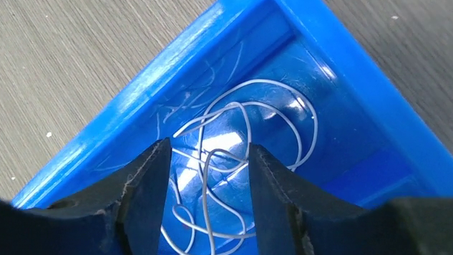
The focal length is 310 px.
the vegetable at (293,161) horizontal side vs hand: Not in view
